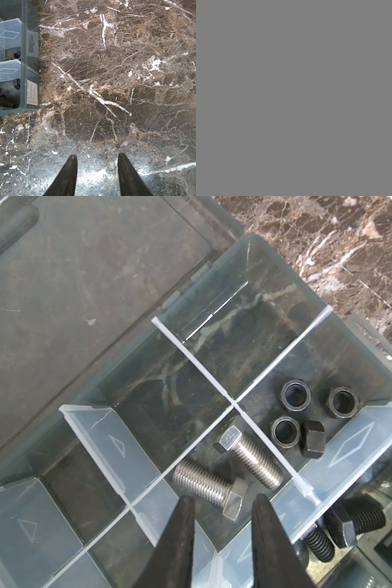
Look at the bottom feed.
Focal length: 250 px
What is the two-direction offset between the gripper axis and the containers located at (325,311) (cm)? Answer in a sentence.

Getting the TCP in line with the containers located at (325,311) takes 5.6 centimeters right and 5.5 centimeters up.

how far is the containers located at (325,311) in front of gripper along the direction its pointing
(Unit: cm) Answer in a sentence.

In the gripper's forward direction, the gap from the tips to the containers located at (325,311) measures 7.0 centimeters.

